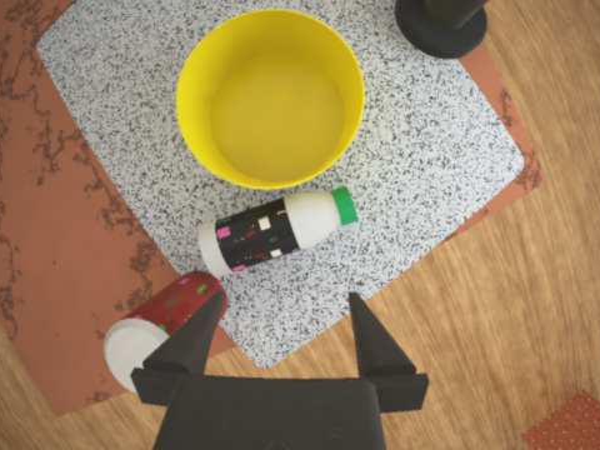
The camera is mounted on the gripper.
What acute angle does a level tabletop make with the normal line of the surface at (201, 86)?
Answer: approx. 4 degrees
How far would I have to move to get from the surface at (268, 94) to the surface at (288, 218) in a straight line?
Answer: approx. 0.113 m
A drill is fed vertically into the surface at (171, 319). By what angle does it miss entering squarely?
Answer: approx. 90 degrees
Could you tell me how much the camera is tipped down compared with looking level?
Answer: approx. 84 degrees
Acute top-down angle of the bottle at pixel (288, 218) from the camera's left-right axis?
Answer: approx. 19 degrees
